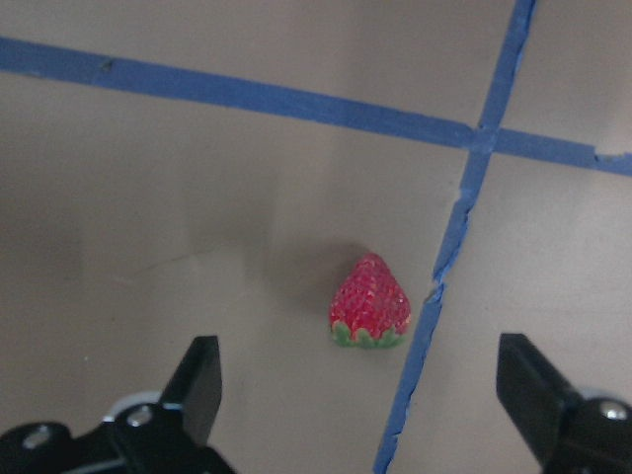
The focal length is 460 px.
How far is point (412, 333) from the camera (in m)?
0.21
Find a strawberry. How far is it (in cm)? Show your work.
Location: (369, 311)
Edge pixels: (370, 253), (370, 347)
Span in pixels = 347 - 253 = 94 px
Real span ≈ 3.6 cm
Distance from the camera = focal length × real span / span in pixels = 460 × 3.6 / 94 = 17.6 cm
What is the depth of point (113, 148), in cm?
15.1
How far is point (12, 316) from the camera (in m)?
0.16
